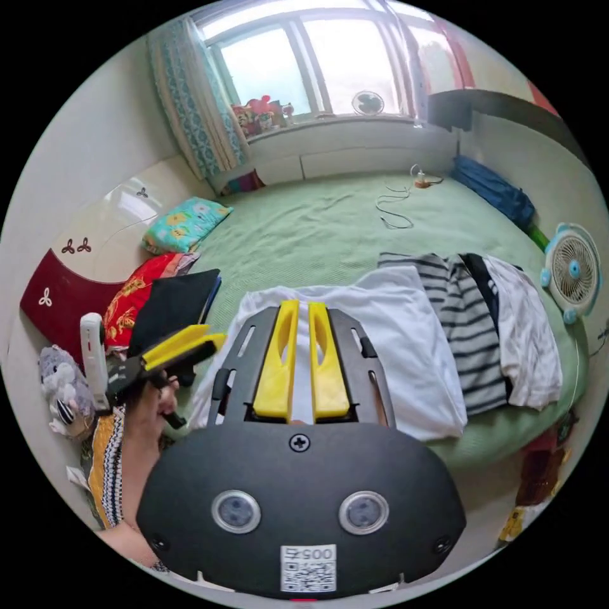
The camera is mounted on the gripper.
For this photo, is the spot at pixel (x=429, y=182) or the spot at pixel (x=410, y=430) closer to the camera?

The spot at pixel (x=410, y=430).

If I'm looking through this camera, how far away is the spot at pixel (x=372, y=304)? No need to be exact. Say it as you would aloud.

Thirty-three centimetres.

Between the spot at pixel (x=192, y=387) and the spot at pixel (x=254, y=290), how much farther out is the latter? No need to be exact. Say it as you would aloud.

Twelve centimetres.

distance from camera to the spot at pixel (x=190, y=425)? No need to be exact. Say it as you would aloud.

Twenty-nine centimetres.

What's the range from the camera to the spot at pixel (x=386, y=273)? No need to be exact. Say it as you would aloud.

Thirty-five centimetres.

